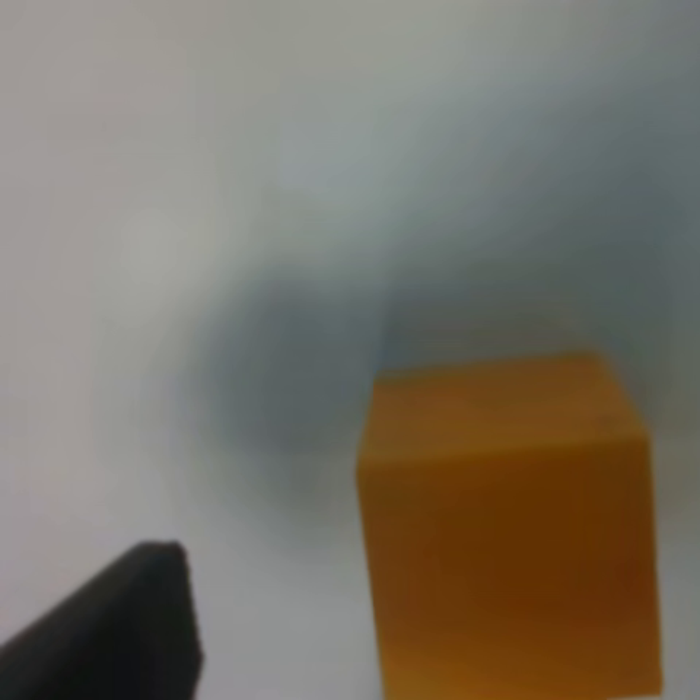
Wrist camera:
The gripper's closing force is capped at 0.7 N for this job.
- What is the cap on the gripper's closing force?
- 0.7 N
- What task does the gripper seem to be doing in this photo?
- It seems to be picking up or placing a block.
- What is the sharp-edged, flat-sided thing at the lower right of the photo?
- It is an orange block.
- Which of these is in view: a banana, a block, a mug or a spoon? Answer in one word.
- Block
